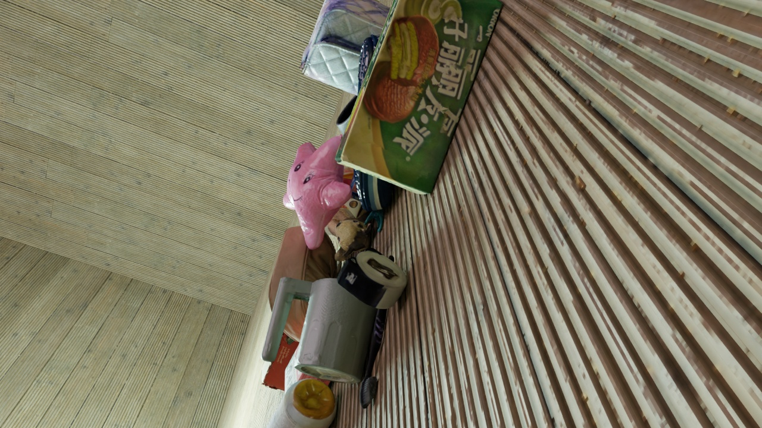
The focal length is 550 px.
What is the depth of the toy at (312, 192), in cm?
89.1
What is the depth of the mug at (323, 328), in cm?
64.6
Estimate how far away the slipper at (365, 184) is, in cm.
75.5
